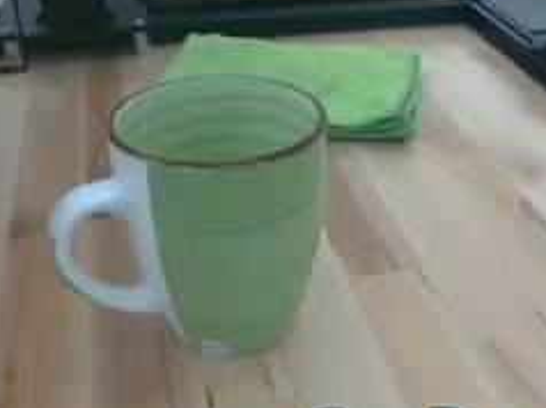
Prompt: Estimate the green mug's real width, not how big it looks in the image.
Response: 0.092 metres.

Prompt: Tell me how far it is between the green mug seen at column 212, row 189 and the green cloth seen at column 361, row 81.
Response: 0.326 metres.

Prompt: Identify whichever of the green mug and the green cloth lies farther from the camera.
Response: The green cloth.

